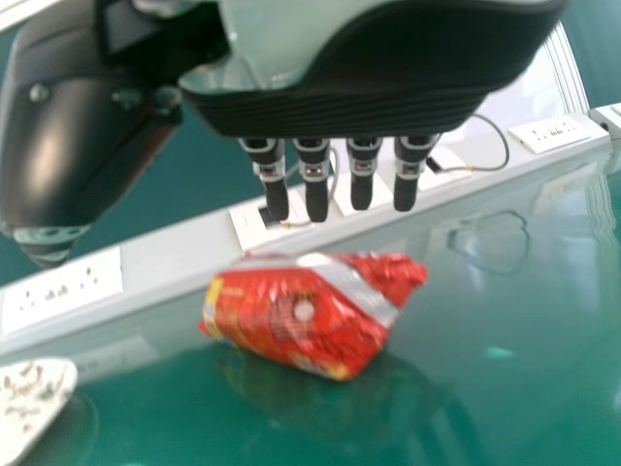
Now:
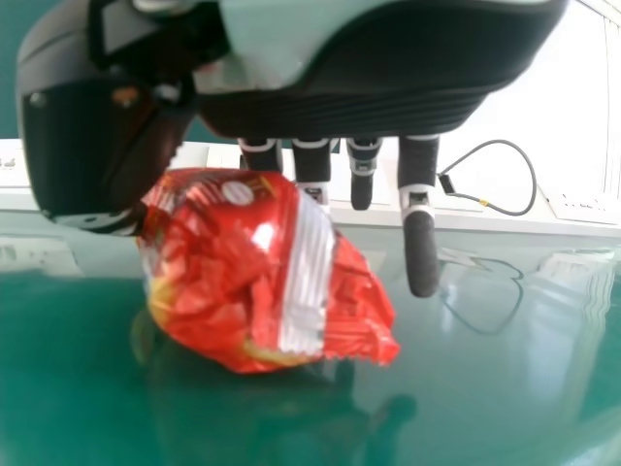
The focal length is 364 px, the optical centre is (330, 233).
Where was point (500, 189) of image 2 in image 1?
[478, 151]
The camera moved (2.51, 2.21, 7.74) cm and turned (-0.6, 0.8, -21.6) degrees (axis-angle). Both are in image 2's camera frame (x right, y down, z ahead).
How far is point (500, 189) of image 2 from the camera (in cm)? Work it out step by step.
Match in image 1: (478, 151)
Lens distortion: too large to triangulate
Depth by eye ≈ 54.2 cm
